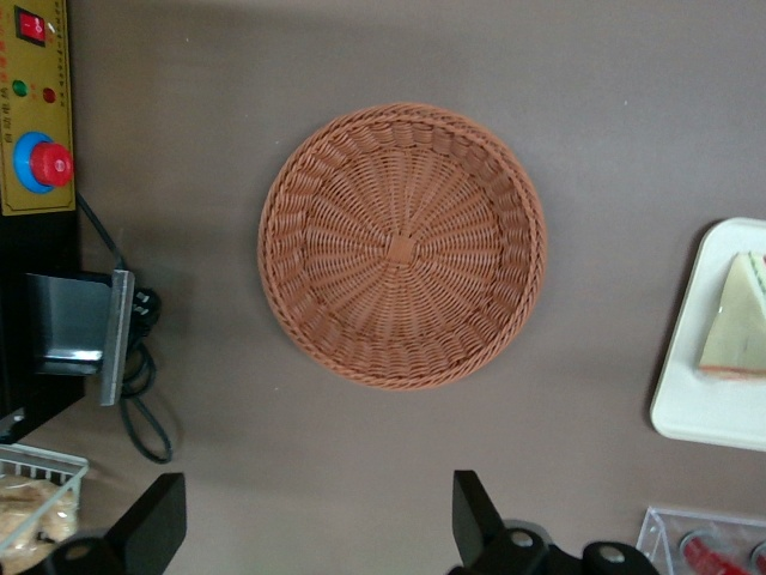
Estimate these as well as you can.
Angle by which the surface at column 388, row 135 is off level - 56°
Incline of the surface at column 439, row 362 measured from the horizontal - 49°
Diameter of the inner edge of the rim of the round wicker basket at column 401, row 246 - 11 inches
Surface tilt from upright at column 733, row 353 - 71°
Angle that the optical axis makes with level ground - 77°
